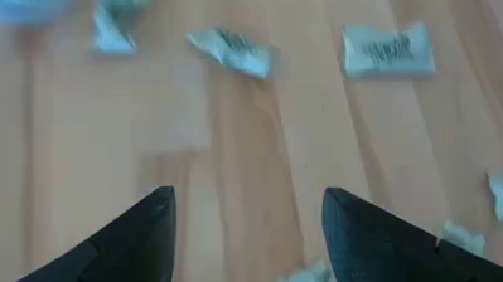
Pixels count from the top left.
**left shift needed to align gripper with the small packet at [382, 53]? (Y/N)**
N

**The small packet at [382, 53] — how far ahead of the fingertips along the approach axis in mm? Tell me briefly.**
Something like 164 mm.

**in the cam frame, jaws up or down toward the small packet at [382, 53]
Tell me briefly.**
Move the hand up.

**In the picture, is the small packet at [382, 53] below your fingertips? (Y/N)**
N.

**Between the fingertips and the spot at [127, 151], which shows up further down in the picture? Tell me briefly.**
The fingertips are further down in the picture.

